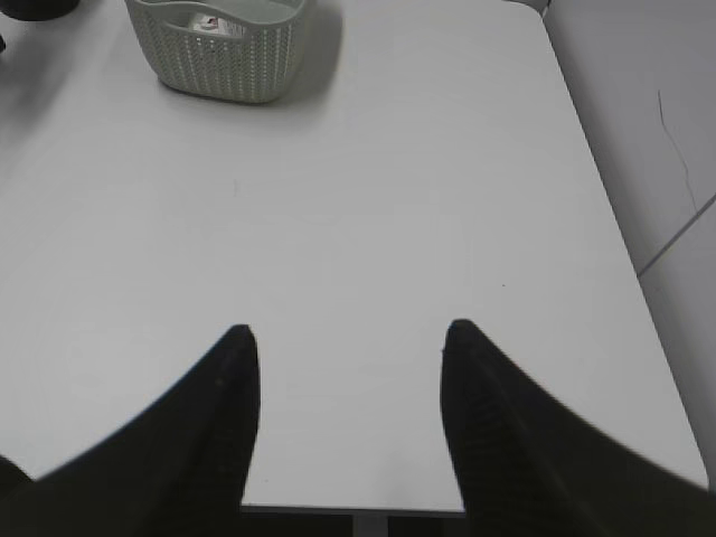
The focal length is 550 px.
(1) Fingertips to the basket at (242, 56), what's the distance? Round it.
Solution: 39 cm
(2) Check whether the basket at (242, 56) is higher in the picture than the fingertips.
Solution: yes
